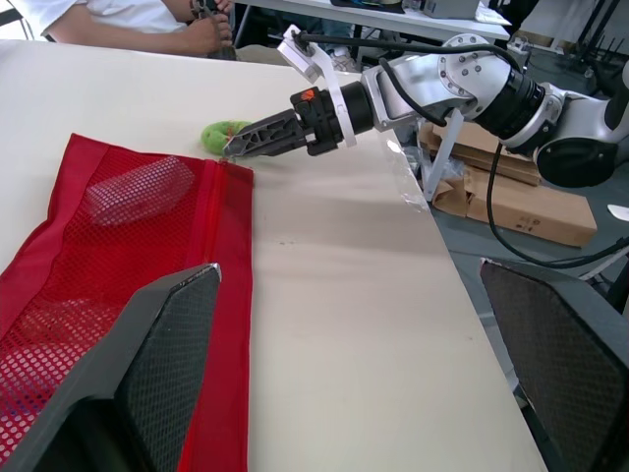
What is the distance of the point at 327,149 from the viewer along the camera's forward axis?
1.252 ft

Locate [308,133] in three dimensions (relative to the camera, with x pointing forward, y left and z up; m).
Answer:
(0.365, 0.009, 0.100)

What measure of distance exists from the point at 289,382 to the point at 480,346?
14.8 cm

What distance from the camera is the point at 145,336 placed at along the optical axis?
0.063 metres

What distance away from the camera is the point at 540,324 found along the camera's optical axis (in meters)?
0.077

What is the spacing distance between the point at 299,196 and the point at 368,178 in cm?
9.0

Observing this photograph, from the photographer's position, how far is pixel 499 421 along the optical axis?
0.818 ft

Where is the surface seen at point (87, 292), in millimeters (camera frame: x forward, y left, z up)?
(258, 156, -36)

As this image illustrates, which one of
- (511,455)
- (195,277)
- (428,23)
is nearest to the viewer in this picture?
(195,277)

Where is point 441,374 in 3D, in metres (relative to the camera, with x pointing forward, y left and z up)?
(0.269, -0.086, -0.095)

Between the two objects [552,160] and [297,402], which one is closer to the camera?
[297,402]

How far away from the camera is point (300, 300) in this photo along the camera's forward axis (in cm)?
29.7

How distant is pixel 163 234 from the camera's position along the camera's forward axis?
310 mm

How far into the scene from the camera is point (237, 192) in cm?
36.7

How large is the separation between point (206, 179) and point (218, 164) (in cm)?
2.8

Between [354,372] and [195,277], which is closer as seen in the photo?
[195,277]

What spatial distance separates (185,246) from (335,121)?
0.578 feet

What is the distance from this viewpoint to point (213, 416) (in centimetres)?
21.2

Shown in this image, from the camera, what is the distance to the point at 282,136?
37.0cm

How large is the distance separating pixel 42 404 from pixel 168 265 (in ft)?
0.371

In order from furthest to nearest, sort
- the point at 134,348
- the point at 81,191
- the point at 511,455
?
the point at 81,191
the point at 511,455
the point at 134,348

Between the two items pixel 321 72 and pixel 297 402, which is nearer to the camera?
pixel 297 402

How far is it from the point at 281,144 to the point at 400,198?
13.9 centimetres
